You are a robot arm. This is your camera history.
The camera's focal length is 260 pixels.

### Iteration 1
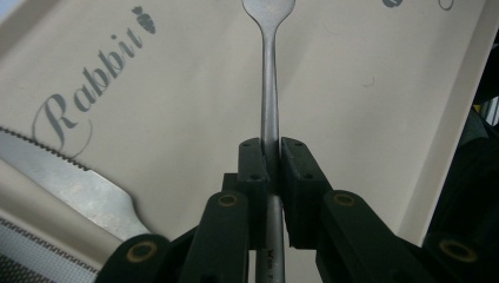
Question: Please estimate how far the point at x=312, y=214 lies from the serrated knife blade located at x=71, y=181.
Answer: My estimate is 5.1 inches.

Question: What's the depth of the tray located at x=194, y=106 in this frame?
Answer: Roughly 6.2 inches.

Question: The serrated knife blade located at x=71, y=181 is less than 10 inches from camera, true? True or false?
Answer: true


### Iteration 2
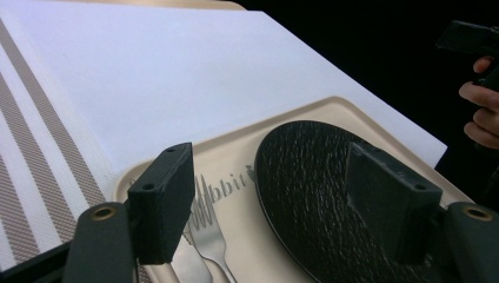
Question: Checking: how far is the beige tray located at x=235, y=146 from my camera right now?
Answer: It's 11.0 inches away.

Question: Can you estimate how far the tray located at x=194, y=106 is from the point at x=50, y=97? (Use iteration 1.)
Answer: Approximately 3.1 inches.

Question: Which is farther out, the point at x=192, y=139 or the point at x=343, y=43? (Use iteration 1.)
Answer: The more distant is the point at x=343, y=43.

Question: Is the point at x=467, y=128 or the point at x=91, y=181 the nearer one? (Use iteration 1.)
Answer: The point at x=91, y=181, I think.

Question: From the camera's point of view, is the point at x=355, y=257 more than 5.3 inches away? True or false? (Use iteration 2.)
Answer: true

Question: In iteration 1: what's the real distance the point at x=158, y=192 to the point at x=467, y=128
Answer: 11.9 inches or so.

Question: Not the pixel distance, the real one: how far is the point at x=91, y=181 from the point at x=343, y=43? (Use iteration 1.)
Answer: Estimated: 7.3 inches.

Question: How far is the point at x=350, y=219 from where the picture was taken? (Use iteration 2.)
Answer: It's about 9.9 inches away.

